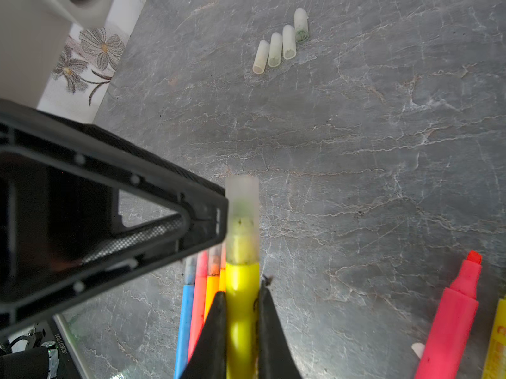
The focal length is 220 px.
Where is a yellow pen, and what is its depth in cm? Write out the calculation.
Position in the image: (243, 280)
Edge pixels: (226, 277), (259, 277)
Size in the image = 259 - 226 = 33 px
Actual size ~ 1.4 cm
Distance = focal length * actual size / size in the image = 220 * 1.4 / 33 = 9.3 cm
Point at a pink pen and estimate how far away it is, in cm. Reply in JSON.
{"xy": [453, 320], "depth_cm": 12.6}
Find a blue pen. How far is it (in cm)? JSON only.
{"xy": [192, 282], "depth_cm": 23.3}
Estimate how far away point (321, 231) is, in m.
0.19
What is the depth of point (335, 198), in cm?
19.1
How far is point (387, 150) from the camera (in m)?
0.18
